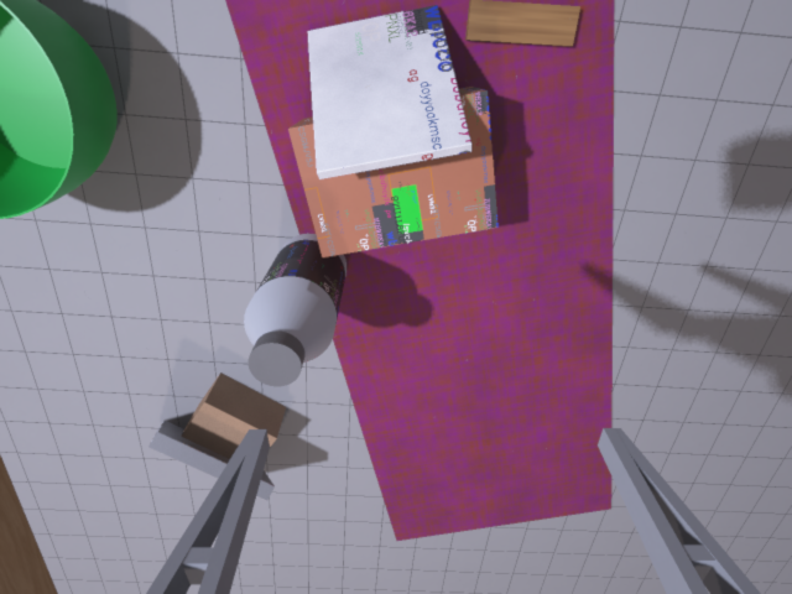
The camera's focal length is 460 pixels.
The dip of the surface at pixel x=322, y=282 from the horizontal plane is 90 degrees.
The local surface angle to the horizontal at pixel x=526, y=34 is 0 degrees.
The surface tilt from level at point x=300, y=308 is 60 degrees.
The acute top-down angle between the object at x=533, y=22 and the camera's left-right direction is 3 degrees.
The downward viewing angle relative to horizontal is 63 degrees.
